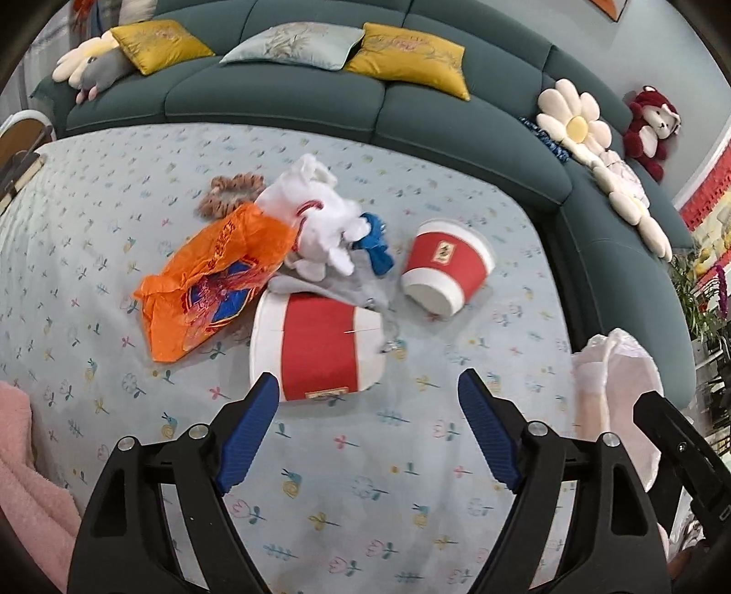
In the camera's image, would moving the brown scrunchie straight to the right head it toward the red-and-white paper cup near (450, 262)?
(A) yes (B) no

(A)

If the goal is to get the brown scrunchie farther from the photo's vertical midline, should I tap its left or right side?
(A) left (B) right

(B)

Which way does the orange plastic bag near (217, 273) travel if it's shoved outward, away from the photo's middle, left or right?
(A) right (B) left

(B)

